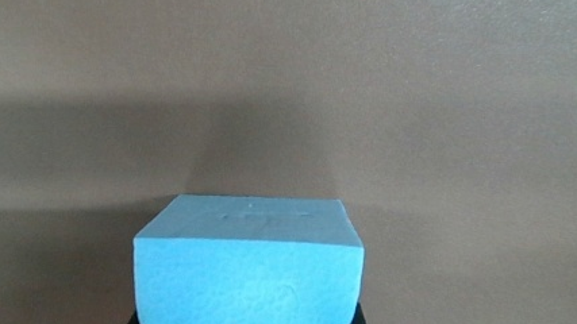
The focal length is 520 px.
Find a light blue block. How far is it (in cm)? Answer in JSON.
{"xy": [227, 263], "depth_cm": 13.1}
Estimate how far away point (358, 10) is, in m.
0.178
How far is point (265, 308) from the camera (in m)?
0.133
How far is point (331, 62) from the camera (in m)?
0.182
